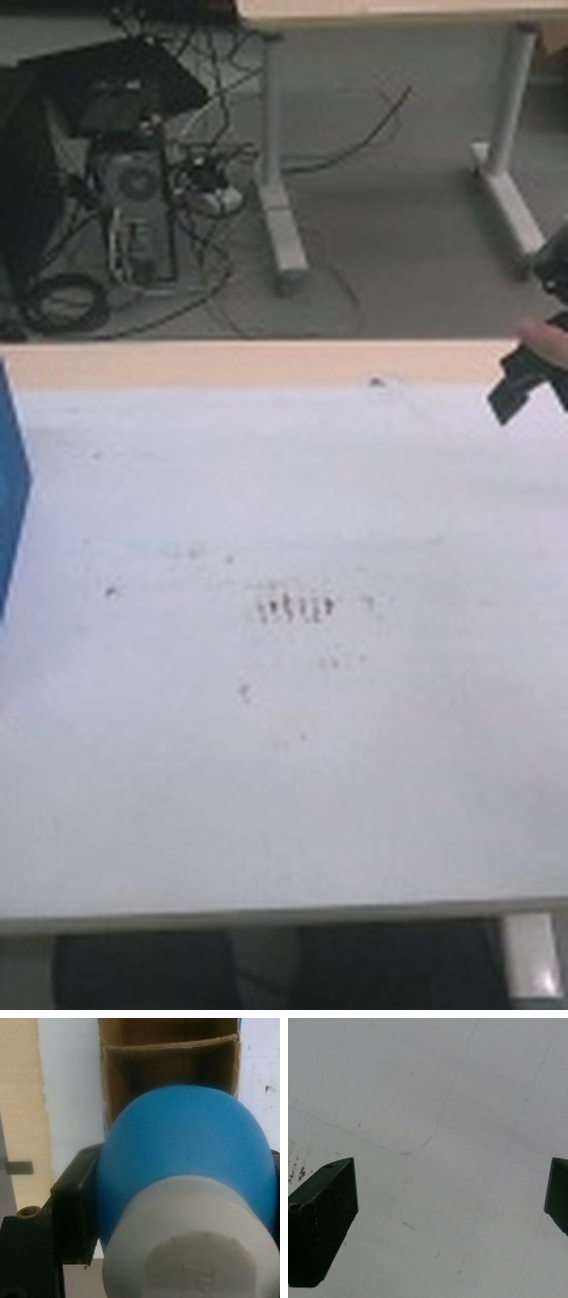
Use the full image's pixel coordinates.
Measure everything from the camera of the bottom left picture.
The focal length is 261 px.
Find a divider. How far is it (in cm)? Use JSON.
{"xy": [169, 1049], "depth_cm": 19.7}
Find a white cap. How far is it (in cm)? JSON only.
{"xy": [193, 1241], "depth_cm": 5.1}
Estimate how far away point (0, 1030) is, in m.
0.364
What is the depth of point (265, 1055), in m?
0.334
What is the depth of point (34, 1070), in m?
0.372
